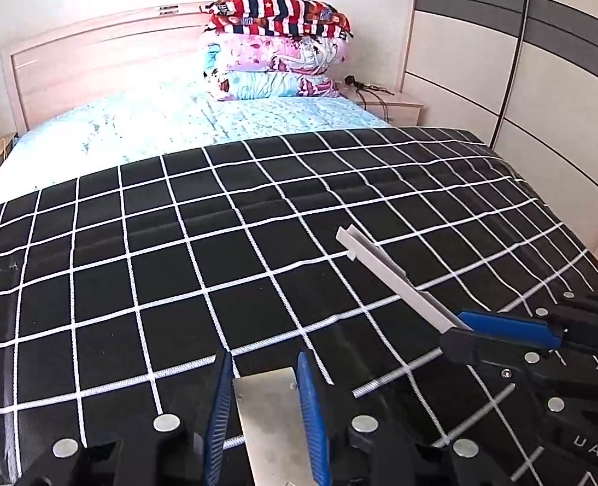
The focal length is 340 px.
> Work out whether the spot at pixel 101,140 or the spot at pixel 361,308 is the more distant one. Answer in a sentence.
In terms of distance to the camera, between the spot at pixel 101,140 and the spot at pixel 361,308 the larger belongs to the spot at pixel 101,140.
> Which is closer to where the photo was taken from, the spot at pixel 516,195 or the spot at pixel 511,265? Answer in a sentence.
Between the spot at pixel 516,195 and the spot at pixel 511,265, the one closer to the camera is the spot at pixel 511,265.
> Give the depth of the spot at pixel 207,140 relative to the camera. (Unit: centimetres) Answer in a sentence.
The distance between the lens and the spot at pixel 207,140 is 101.6 centimeters.
> From where this photo was taken, how far away is the spot at pixel 299,168, in centimetres? Answer in a sentence.
Seen from the camera, the spot at pixel 299,168 lies at a depth of 34.9 centimeters.
